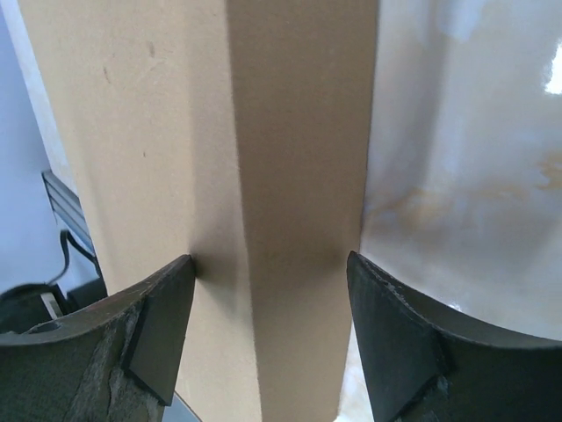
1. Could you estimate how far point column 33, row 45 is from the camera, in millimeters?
Its depth is about 195 millimeters.
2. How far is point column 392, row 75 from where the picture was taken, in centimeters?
The depth is 12.2 centimeters.
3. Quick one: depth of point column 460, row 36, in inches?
About 4.1 inches.
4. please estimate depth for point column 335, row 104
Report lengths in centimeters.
It's roughly 11.7 centimeters from the lens.
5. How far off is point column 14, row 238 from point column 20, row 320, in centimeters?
Estimated: 34.8 centimeters.
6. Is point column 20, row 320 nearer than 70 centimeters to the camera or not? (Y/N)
Y.
